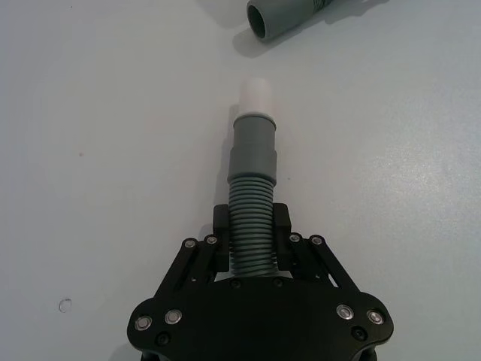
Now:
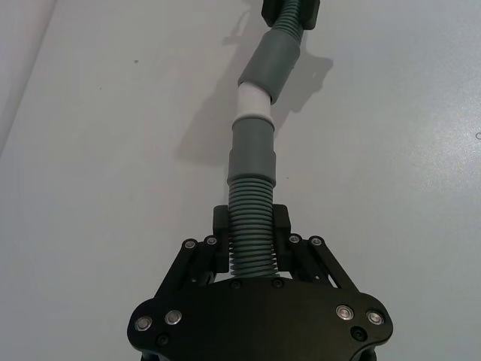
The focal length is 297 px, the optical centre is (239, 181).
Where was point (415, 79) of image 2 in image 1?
[469, 98]
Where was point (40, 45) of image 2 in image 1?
out of view
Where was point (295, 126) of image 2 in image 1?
[322, 114]
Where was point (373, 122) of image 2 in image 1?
[416, 134]
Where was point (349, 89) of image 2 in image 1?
[393, 88]
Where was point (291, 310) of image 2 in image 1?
on the gripper
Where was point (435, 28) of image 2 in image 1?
out of view
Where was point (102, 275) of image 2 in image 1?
[15, 250]
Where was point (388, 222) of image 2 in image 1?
[419, 263]
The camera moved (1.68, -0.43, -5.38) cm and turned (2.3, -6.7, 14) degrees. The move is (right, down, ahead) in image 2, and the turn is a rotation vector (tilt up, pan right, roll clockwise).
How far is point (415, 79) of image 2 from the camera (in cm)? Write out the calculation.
Match in image 1: (469, 98)
Lens distortion: small
Without the rotation = (469, 98) rotated by (-2.3, 6.7, -14) degrees = (497, 41)
Parallax in x = 497 - 415 = 82 px
Pixels from centre = 497 - 239 = 258 px
Depth = (focal length · move right - pixels from centre · move ahead) / parallax = (297 · 1.68 - 258 · (-5.38)) / 82 = (498.96 - (-1388.04)) / 82 = 1887 / 82 = 23.0 cm
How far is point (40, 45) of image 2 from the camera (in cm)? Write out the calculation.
Match in image 1: out of view, so can't triangulate
Estimated depth ≈ 33.9 cm
